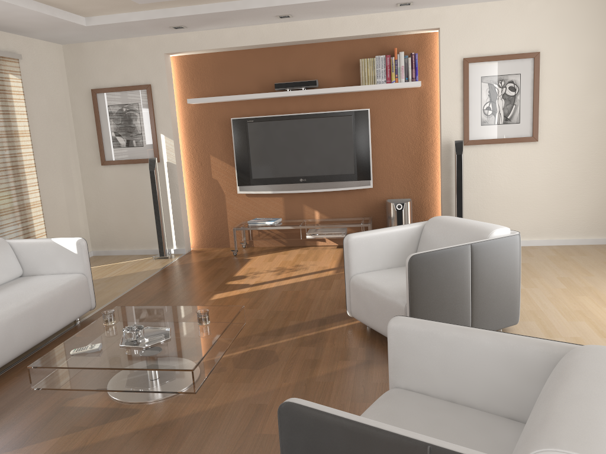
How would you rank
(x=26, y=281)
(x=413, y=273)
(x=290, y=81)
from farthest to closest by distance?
(x=290, y=81) → (x=26, y=281) → (x=413, y=273)

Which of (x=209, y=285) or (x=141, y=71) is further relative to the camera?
(x=141, y=71)

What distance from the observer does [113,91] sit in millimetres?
6036

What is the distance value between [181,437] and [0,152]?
384cm

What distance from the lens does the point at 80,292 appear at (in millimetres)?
4084

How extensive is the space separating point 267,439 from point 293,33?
4.40 metres

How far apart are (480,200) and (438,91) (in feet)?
4.16

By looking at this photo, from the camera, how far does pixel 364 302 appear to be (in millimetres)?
3495

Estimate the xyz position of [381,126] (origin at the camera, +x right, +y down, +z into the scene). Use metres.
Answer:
(0.88, -1.12, 5.88)

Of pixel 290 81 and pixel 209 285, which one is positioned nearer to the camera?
pixel 209 285

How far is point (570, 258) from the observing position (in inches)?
199

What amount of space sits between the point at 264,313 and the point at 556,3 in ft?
13.5

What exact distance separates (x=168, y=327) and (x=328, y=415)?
191cm

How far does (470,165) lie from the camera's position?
18.3 feet

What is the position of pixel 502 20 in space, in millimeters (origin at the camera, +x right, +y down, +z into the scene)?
(1995, -2066, 5242)

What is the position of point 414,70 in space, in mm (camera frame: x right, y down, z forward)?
(1178, -1660, 5544)

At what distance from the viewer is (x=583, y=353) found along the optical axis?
1570 mm

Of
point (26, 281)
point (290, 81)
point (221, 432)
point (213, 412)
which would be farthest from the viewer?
point (290, 81)

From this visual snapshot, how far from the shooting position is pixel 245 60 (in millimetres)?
5988

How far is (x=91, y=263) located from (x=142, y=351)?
3713 mm

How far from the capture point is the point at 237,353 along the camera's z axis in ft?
11.2

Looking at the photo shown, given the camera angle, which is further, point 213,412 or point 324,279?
point 324,279

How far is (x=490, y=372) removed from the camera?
186 centimetres
